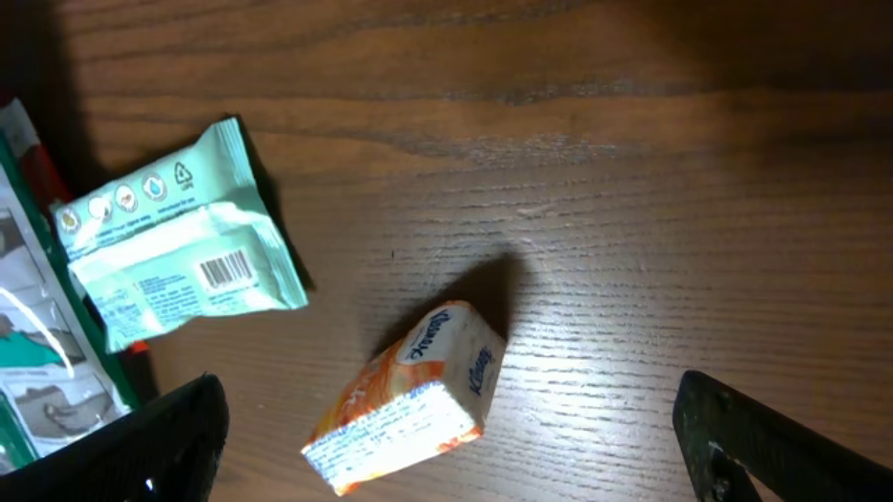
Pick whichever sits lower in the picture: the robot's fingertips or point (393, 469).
point (393, 469)
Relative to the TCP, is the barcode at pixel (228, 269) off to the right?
no
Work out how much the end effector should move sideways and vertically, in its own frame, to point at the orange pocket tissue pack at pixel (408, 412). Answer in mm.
11 millimetres to the left; 35 millimetres down
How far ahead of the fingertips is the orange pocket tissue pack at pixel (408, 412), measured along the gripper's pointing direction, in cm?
3.6 centimetres
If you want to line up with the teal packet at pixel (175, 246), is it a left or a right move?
left
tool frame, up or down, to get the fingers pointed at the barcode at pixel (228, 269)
down
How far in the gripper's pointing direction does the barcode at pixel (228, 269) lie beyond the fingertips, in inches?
4.2 inches
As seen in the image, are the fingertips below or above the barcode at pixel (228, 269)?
below
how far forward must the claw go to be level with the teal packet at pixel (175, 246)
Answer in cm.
11.3 centimetres
